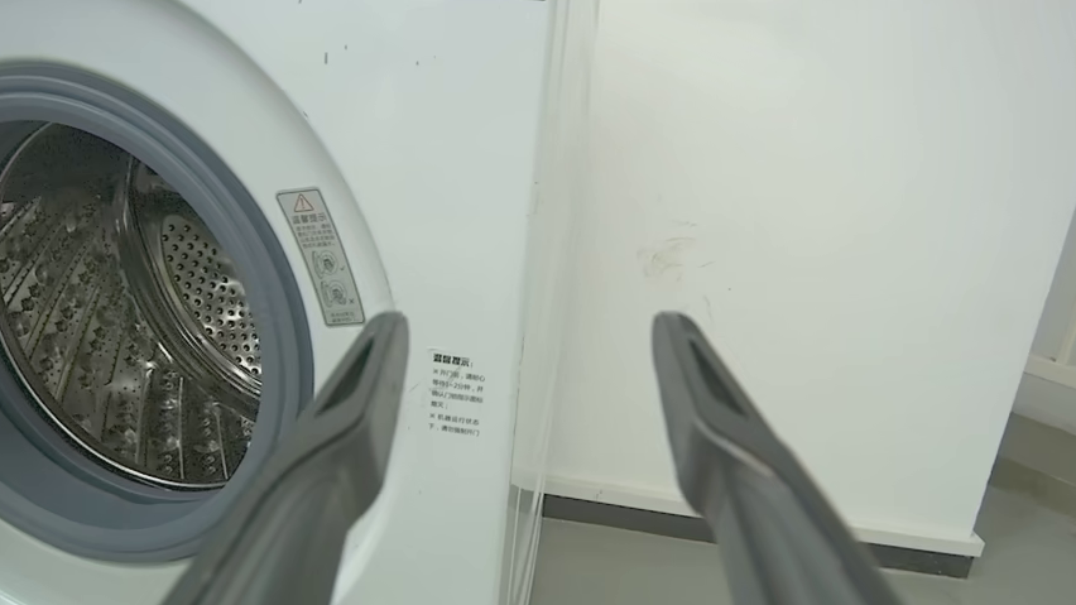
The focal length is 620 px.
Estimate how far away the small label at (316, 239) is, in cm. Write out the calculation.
True span ≈ 8.1 cm
Opposite edges: (297, 191), (349, 323)
Span in pixels = √((349 − 297)² + (323 − 191)²) = 142 px
Depth = focal length × true span ÷ span in pixels = 620 × 8.1 ÷ 142 = 35.4 cm
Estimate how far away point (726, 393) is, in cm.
9.3
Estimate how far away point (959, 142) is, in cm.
84.1
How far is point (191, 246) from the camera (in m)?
0.82
